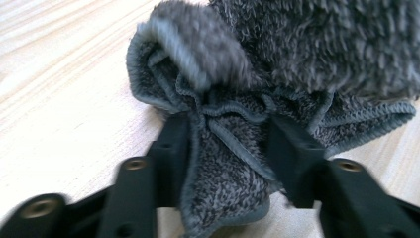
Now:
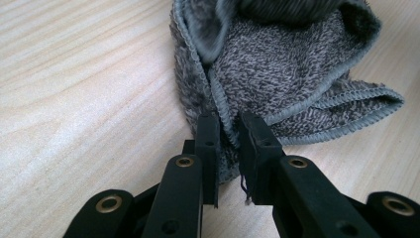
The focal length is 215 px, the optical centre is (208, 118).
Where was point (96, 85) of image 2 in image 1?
[41, 46]
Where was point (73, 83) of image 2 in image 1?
[22, 45]
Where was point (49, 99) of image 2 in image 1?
out of view
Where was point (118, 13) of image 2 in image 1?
out of view
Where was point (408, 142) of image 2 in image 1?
hidden
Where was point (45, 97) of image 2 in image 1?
out of view
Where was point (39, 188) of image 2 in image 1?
out of view
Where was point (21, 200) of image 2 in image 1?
out of view
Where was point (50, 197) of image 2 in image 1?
out of view
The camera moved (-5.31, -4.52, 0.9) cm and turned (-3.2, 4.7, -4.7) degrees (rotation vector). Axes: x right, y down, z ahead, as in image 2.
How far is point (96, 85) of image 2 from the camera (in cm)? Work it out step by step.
Match in image 1: (41, 46)
Lens distortion: small
Corrected for the turn = (41, 46) rotated by (3.2, -4.7, 4.7) degrees = (14, 11)
Disparity in x = 14 - 96 = -82 px
Pixels from centre = 14 - 208 = -194 px
Depth = (focal length × move right - pixels from centre × move ahead) / disparity = (215 × (-5.31) - (-194) × 0.9) / (-82) = (-1141.65 - (-174.6)) / (-82) = -967.05 / (-82) = 11.8 cm
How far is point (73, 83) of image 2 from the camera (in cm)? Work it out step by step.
Match in image 1: (22, 45)
Lens distortion: small
Corrected for the turn = (22, 45) rotated by (3.2, -4.7, 4.7) degrees = (-8, 7)
Disparity in x = -8 - 73 = -81 px
Pixels from centre = -8 - 208 = -216 px
Depth = (focal length × move right - pixels from centre × move ahead) / disparity = (215 × (-5.31) - (-216) × 0.9) / (-81) = (-1141.65 - (-194.4)) / (-81) = -947.25 / (-81) = 11.7 cm
